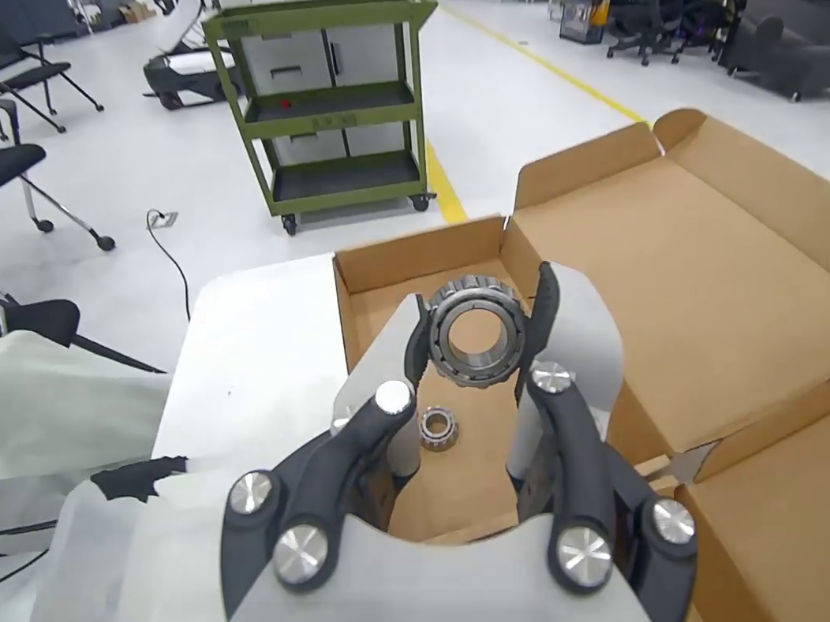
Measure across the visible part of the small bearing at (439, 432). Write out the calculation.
True span ≈ 3.7 cm
Edges: (439, 407), (439, 451)
Span in pixels = 451 - 407 = 44 px
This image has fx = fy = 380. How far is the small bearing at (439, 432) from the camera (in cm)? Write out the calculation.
Depth = focal length * true span / span in pixels = 380 * 3.7 / 44 = 32.0 cm
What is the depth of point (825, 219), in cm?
30.8
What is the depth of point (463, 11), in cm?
435.9
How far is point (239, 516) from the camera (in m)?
0.067
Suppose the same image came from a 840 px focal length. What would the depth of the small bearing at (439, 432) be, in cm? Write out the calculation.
Depth = focal length * true span / span in pixels = 840 * 3.7 / 44 = 70.6 cm
